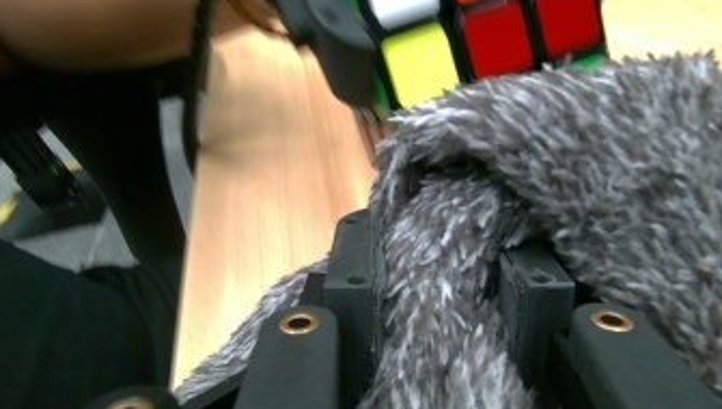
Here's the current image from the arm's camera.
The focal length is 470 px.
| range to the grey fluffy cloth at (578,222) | 72 millimeters. |
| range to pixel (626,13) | 379 millimeters. |
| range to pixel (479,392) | 67 millimeters. |
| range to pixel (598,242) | 73 millimeters. |
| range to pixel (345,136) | 316 millimeters. |
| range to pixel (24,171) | 1262 millimeters. |
